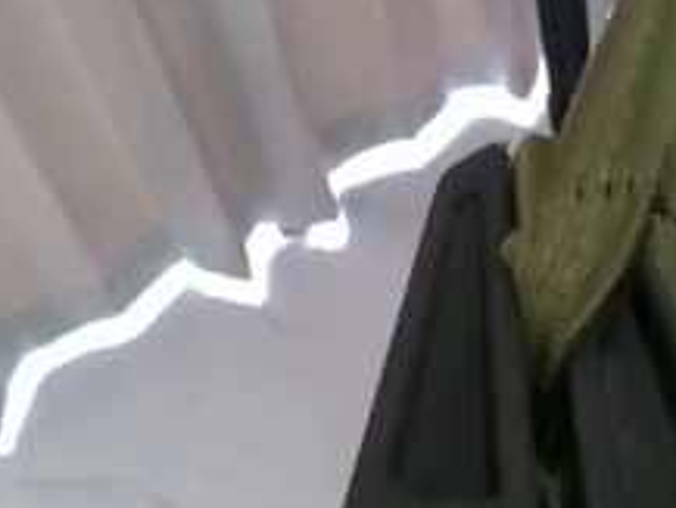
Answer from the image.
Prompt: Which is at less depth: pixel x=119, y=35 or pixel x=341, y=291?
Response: Pixel x=119, y=35

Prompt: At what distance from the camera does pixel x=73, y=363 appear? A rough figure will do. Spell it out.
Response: One hundred fifty-four centimetres

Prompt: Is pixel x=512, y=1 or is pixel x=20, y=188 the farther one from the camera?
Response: Pixel x=512, y=1

